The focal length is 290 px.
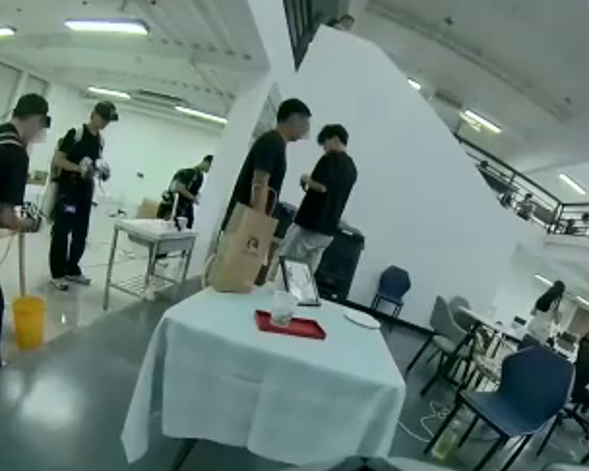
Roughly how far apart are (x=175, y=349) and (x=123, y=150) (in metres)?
6.141

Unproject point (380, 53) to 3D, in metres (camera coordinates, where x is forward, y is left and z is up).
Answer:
(3.897, -1.080, 2.624)

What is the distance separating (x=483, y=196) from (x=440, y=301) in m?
2.558

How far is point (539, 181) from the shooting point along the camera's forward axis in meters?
4.456

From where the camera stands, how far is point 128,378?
4.377 feet

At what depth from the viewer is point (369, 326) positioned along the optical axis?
101.5 cm

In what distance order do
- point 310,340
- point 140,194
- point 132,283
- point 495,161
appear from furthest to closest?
point 140,194, point 495,161, point 132,283, point 310,340

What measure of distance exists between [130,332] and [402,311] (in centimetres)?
327.6

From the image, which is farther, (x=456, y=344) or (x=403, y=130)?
(x=403, y=130)

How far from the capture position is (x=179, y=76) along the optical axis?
462.7 cm

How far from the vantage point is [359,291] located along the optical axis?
383.1 cm

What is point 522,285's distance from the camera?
13.711 feet

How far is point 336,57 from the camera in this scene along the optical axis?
3940 millimetres

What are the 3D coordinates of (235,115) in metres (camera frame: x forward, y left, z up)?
(3.272, 0.655, 1.308)

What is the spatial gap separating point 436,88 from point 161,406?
5.745 m

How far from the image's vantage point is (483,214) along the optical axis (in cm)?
376.1

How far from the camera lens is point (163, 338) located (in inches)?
25.26

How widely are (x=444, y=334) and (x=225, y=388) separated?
1.977m

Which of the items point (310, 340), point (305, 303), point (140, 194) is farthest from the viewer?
point (140, 194)

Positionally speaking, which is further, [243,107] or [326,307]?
[243,107]

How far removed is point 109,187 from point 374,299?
210.44 inches

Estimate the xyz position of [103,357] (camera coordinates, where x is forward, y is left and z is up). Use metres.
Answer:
(1.459, 1.095, -0.609)
